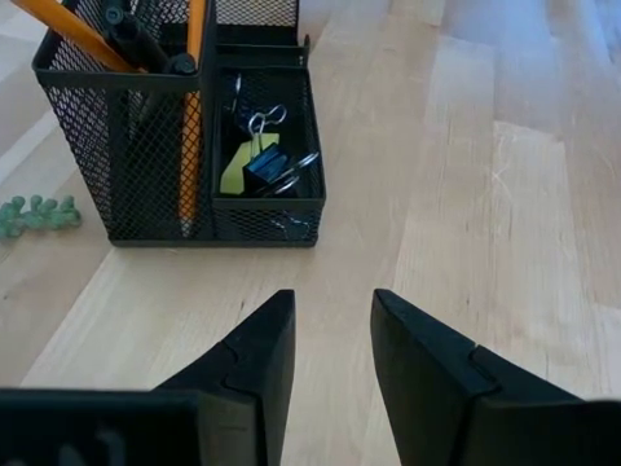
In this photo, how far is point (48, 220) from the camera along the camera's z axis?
205 millimetres

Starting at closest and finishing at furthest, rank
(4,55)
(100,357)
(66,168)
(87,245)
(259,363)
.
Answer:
1. (259,363)
2. (100,357)
3. (87,245)
4. (66,168)
5. (4,55)

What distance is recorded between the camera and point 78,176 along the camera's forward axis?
0.230m

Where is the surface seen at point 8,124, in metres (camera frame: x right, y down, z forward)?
(-0.188, -0.067, 0.248)

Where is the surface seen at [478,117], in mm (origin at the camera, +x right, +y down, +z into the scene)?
(117, -81, 301)

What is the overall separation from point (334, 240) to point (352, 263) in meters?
0.016

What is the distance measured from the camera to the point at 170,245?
8.18 inches

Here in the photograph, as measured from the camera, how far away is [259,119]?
0.241 metres

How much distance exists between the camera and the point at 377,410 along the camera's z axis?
0.573 ft

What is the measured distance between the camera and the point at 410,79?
12.63 inches

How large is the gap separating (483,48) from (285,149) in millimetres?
229

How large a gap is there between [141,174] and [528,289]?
19.5cm

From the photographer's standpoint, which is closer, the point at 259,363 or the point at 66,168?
the point at 259,363

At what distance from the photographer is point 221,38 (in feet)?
0.992

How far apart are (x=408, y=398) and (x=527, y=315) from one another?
0.520ft

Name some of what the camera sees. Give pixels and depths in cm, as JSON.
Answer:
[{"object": "yellow block", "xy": [238, 171], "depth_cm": 21.6}]

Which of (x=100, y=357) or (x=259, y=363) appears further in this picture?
(x=100, y=357)

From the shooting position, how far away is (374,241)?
0.744 ft
